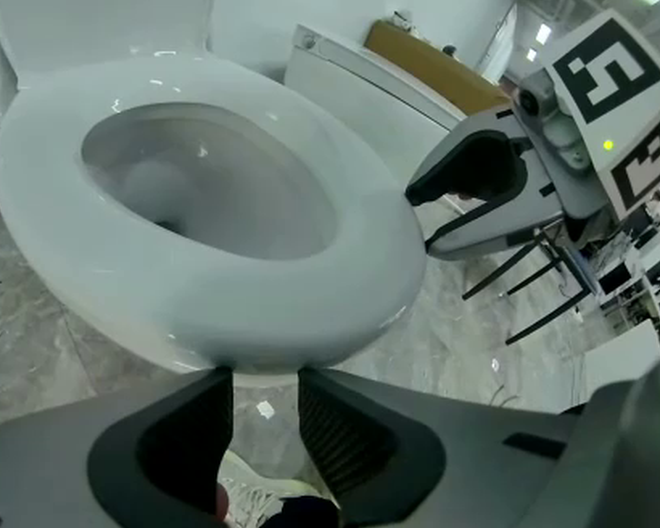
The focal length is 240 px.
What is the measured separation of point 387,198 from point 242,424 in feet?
1.598

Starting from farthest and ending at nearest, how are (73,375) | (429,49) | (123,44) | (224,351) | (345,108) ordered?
1. (429,49)
2. (345,108)
3. (73,375)
4. (123,44)
5. (224,351)

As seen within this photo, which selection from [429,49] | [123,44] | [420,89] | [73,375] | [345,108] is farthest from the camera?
[429,49]

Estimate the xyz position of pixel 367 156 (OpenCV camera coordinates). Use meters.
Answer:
(0.036, -0.092, 0.205)

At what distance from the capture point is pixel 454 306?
0.934m

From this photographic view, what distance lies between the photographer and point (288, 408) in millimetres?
482

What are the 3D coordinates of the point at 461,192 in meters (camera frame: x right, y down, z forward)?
(0.122, -0.063, 0.217)

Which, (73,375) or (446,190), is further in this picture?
(73,375)

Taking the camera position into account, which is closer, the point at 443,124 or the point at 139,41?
the point at 139,41

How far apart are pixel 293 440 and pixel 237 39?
1.178 meters

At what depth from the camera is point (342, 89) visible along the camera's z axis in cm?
68.0

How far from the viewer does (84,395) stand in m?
0.277

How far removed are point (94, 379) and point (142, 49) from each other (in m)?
0.597

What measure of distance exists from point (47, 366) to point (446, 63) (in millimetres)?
1789

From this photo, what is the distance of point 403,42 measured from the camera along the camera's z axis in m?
1.007

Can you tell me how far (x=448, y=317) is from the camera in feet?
2.902

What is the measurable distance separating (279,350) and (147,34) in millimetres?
463

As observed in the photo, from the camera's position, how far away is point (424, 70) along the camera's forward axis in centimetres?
104.0

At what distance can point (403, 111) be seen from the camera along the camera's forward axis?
652 millimetres

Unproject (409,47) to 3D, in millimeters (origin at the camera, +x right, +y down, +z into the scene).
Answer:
(476, -1076, 1009)

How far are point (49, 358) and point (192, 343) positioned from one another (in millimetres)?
534

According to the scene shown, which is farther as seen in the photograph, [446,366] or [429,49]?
[429,49]

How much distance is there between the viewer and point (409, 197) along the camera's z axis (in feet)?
0.658
